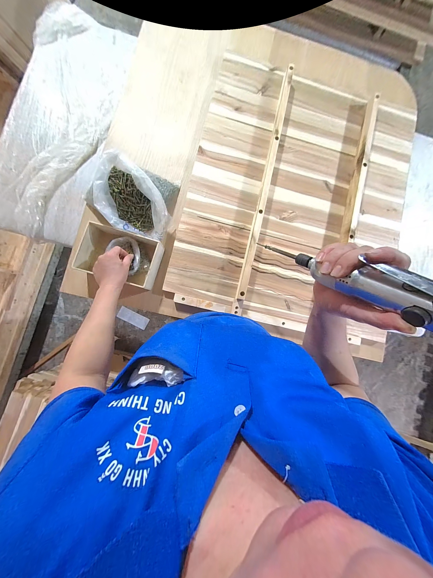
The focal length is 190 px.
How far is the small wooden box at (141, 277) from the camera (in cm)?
53.7
